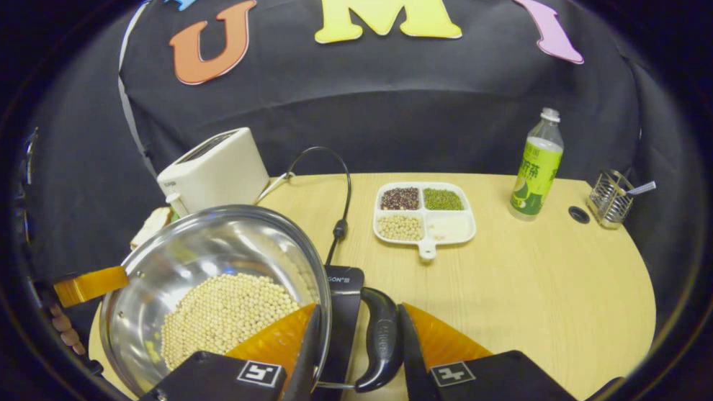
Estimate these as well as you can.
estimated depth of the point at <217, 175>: 34.2 centimeters
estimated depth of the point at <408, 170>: 62.7 centimeters
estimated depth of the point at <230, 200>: 38.3 centimeters
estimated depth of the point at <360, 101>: 52.9 centimeters
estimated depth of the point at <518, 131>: 49.5 centimeters
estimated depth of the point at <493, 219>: 34.9 centimeters
